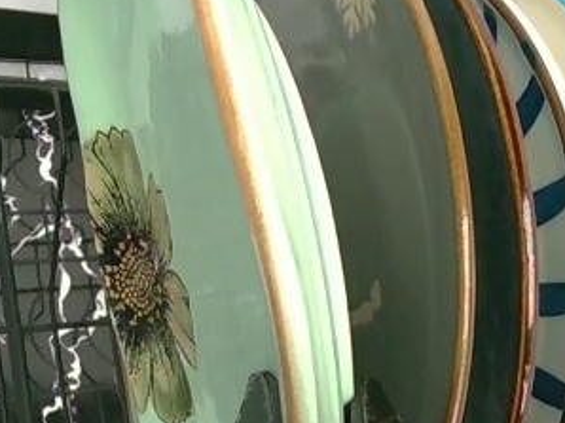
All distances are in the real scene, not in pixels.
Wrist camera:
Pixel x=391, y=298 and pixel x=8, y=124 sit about 46.6 centimetres from each other.
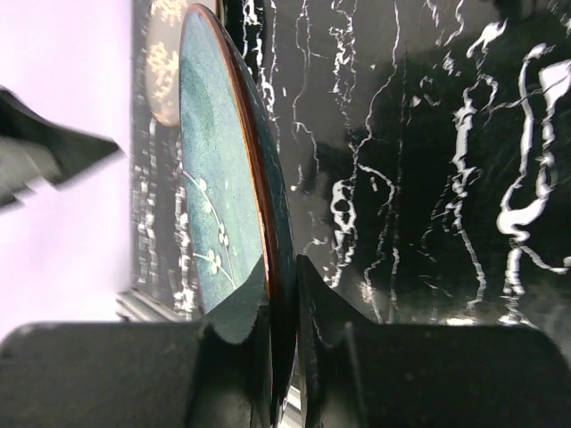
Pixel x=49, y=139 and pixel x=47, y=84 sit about 47.1 centimetres from each other.
